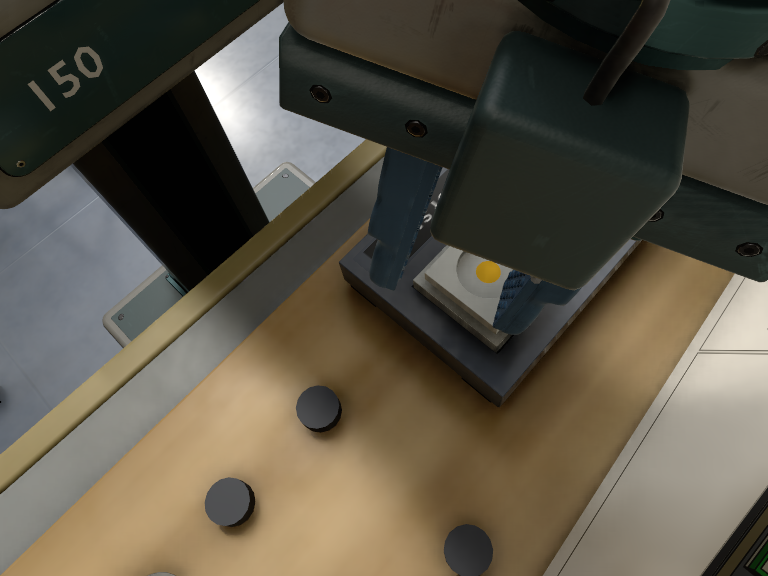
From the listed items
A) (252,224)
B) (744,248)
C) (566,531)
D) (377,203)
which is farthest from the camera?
(252,224)

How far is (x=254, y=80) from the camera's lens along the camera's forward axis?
1534mm

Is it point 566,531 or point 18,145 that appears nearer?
point 566,531

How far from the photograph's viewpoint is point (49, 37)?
24.5cm

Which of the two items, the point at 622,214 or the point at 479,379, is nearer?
the point at 622,214

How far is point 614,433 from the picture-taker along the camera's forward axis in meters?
0.244

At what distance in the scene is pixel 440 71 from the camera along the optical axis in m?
0.109

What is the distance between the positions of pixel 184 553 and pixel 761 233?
0.739ft

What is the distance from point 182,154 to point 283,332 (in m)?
0.507

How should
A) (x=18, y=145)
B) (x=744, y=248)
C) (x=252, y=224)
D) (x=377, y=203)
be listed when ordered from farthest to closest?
(x=252, y=224)
(x=18, y=145)
(x=377, y=203)
(x=744, y=248)

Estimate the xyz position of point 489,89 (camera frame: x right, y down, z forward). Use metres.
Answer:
(0.016, -0.029, 0.090)

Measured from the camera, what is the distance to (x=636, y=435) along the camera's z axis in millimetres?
236

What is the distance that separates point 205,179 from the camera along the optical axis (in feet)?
2.512

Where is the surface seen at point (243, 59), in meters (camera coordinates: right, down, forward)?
(-0.362, -0.588, 1.567)

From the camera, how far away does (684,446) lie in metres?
0.213

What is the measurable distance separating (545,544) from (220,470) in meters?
0.132

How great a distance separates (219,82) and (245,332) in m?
1.408

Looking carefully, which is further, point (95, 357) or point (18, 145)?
point (95, 357)

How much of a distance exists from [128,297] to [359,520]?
89.0 cm

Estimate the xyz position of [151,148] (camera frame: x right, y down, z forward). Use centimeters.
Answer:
(-25.6, -15.4, 67.0)

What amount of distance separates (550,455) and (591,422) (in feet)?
0.072

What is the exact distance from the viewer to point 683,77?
0.310 ft

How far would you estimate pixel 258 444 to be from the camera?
0.834 feet
